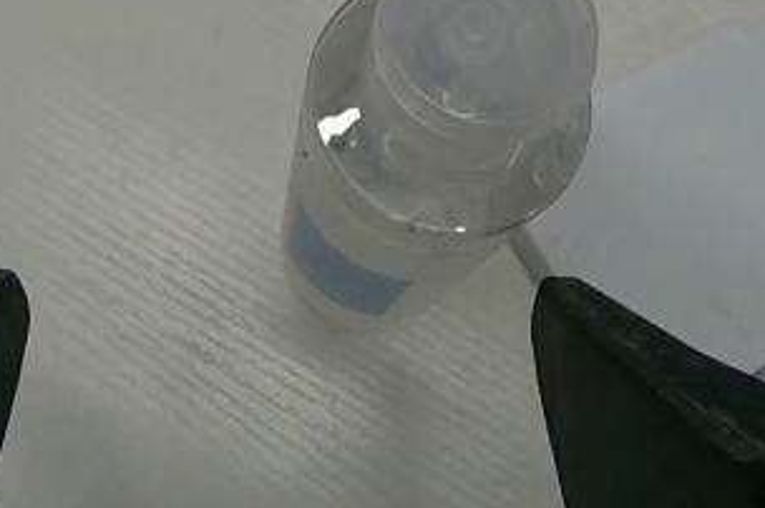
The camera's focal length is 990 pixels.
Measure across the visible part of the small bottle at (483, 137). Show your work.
Actual size: about 3.9 cm
Opposite edges: (302, 106), (582, 154)
Apparent size = sqrt((582 - 302)^2 + (154 - 106)^2) = 284 px
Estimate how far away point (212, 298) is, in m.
0.215
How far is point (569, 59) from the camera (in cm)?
11.8
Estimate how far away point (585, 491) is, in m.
0.122
